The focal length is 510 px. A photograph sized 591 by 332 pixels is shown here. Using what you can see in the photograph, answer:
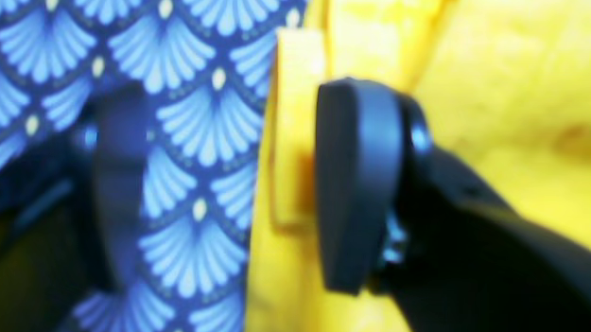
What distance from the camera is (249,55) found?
151mm

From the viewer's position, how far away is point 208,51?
15.1 cm

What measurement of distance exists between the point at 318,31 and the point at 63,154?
8.1 centimetres

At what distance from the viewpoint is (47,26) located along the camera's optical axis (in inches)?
5.93

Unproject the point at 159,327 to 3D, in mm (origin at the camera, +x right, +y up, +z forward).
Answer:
(-41, -48, 151)

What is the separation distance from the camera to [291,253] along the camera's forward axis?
14.6 centimetres

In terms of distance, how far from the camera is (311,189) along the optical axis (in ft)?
0.463

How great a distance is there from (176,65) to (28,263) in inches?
3.38

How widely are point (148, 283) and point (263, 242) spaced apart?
3.7 cm

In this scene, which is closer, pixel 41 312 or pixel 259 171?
pixel 41 312

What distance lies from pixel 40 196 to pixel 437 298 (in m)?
0.067

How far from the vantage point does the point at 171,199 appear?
151 millimetres

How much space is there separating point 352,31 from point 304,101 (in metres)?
0.024

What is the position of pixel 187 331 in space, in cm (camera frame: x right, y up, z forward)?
(-3.2, -4.9, 15.1)

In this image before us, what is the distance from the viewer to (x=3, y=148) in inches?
5.93

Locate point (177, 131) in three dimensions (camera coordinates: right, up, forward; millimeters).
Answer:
(-36, 10, 151)

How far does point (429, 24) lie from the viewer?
0.470 feet

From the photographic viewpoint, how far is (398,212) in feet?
0.309
